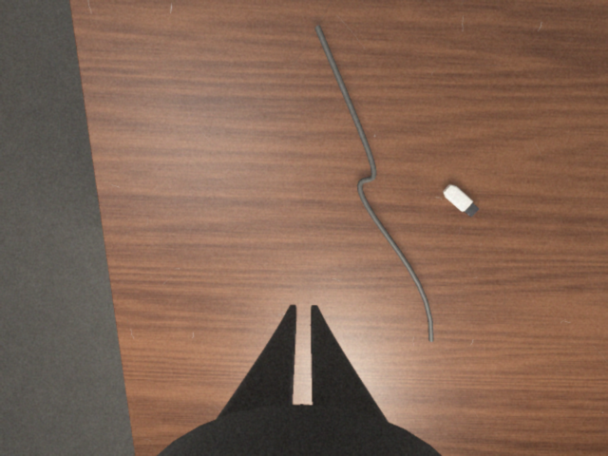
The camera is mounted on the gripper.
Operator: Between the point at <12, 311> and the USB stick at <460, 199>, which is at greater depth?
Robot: the point at <12, 311>
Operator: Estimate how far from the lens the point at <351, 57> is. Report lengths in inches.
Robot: 11.4 in
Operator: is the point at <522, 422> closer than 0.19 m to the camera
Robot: no
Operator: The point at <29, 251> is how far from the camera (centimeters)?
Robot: 109.5 cm
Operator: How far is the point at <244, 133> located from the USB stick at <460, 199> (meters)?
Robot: 0.238 m
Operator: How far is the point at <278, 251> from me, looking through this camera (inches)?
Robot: 13.5 in
